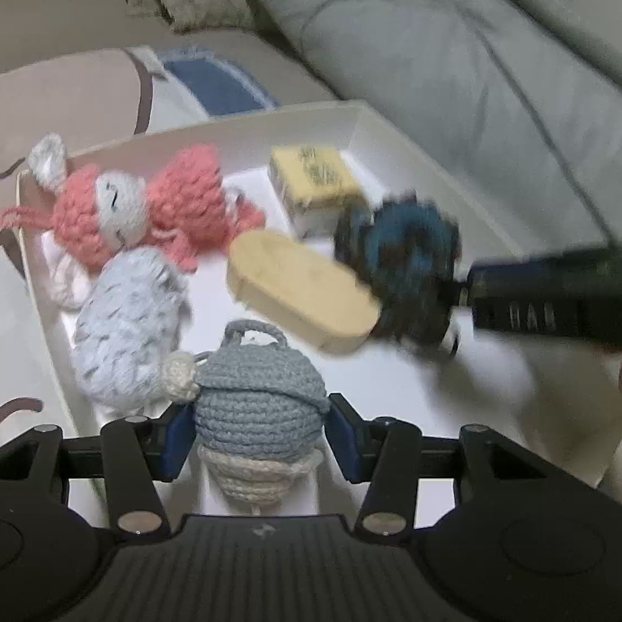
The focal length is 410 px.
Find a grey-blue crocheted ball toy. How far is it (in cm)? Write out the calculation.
Position in the image: (261, 400)
Edges: (200, 440), (320, 374)
Size in the image = √((320 − 200)² + (440 − 374)²) = 137 px
Physical size ≈ 4.3 cm
Depth = focal length × physical size ÷ size in the image = 410 × 4.3 ÷ 137 = 12.9 cm
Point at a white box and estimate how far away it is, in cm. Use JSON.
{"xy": [551, 398], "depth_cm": 22.6}
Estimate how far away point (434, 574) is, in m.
0.046
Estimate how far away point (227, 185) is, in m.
0.281
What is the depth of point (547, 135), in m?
0.286
